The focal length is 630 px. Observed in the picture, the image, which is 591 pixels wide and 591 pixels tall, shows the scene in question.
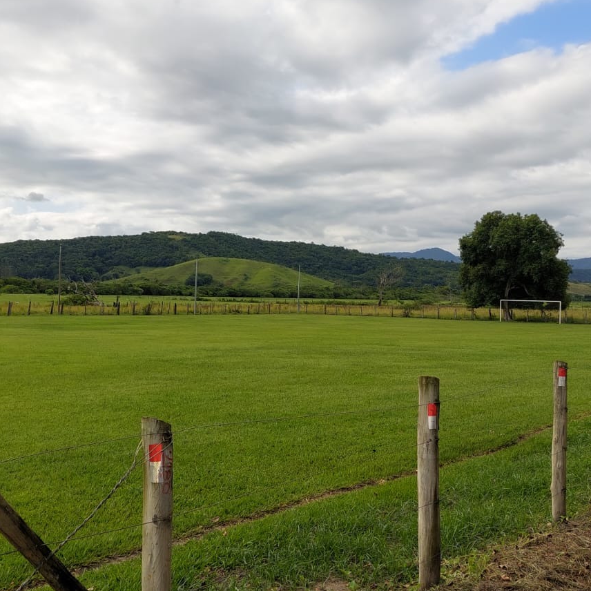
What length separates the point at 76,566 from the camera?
5808 millimetres

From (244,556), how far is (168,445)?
3.15 metres

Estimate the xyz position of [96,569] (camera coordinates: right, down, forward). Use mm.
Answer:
(-1863, 2565, 5776)

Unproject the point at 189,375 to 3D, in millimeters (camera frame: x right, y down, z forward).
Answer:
(-3269, 2478, 19246)

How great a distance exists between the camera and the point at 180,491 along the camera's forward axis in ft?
26.4

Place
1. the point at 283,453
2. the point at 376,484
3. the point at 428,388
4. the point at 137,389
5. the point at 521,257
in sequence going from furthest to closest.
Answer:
the point at 521,257 > the point at 137,389 > the point at 283,453 > the point at 376,484 > the point at 428,388

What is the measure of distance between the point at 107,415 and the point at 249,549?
7.68 metres

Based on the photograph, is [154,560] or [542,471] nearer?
[154,560]

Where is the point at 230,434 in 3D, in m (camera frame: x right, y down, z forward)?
(-1.17, 2.52, 11.25)

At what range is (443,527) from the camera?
6.58 m

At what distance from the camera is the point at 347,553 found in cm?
606

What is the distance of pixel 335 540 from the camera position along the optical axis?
6.30 meters

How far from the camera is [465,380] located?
19.4m

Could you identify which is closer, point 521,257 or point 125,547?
point 125,547

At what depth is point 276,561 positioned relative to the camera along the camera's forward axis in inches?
231

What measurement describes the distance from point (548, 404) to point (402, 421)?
174 inches

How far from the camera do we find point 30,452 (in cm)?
980

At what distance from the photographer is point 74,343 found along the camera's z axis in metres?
31.1

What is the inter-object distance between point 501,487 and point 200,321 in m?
52.9

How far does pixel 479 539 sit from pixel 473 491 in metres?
1.65

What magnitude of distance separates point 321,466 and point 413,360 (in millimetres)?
16459

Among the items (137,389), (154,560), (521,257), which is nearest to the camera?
(154,560)

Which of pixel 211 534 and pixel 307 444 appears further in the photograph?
pixel 307 444
